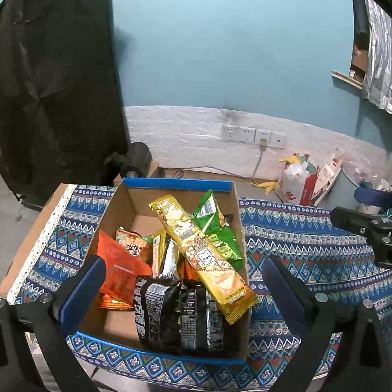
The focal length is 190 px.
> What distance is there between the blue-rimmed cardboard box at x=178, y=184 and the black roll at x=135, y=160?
about 58.9 centimetres
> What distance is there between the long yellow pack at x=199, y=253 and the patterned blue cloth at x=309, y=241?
about 31.5 centimetres
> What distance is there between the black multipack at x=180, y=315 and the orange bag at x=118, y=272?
about 9.7 centimetres
